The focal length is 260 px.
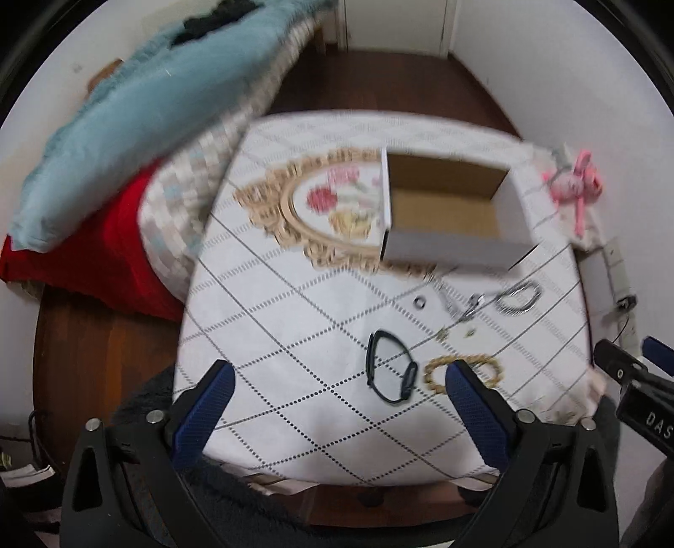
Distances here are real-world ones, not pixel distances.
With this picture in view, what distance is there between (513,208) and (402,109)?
3.769ft

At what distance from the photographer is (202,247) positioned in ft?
1.04

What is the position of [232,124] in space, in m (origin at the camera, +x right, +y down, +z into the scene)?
(-0.215, -0.326, 0.416)

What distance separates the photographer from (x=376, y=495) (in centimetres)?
45.9

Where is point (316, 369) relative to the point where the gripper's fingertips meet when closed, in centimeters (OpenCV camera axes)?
(-2.2, 5.1, 12.7)

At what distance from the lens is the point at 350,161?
0.35 m

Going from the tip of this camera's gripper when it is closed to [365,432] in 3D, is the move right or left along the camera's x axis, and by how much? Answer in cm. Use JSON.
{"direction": "right", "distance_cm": 2.8}

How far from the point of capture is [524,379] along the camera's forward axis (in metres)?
0.23

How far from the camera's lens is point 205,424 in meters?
0.08

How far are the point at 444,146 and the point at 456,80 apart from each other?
1629 mm

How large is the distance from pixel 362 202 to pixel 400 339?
0.18 m

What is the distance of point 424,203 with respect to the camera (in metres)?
0.32

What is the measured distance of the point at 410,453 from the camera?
0.22 m

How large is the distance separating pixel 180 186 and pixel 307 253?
25.2cm

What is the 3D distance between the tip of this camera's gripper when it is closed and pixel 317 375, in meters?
0.14

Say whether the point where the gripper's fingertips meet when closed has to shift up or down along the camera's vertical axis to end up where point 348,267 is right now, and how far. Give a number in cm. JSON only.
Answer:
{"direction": "up", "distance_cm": 5.7}

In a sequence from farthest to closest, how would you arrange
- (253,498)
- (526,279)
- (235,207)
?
(235,207), (526,279), (253,498)

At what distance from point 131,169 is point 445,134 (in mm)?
539

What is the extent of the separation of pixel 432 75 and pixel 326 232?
1806mm

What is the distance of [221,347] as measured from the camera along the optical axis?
268 mm

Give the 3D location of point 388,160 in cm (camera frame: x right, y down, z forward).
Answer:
(6.0, -15.2, 28.4)

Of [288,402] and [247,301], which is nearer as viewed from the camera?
[288,402]

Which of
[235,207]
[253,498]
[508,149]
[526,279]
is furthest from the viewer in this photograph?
[508,149]

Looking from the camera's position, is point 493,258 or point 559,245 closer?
point 493,258

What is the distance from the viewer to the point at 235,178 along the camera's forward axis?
14.08 inches

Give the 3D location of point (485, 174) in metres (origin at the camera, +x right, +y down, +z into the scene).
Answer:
(0.193, -0.146, 0.277)

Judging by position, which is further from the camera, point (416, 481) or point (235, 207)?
point (235, 207)
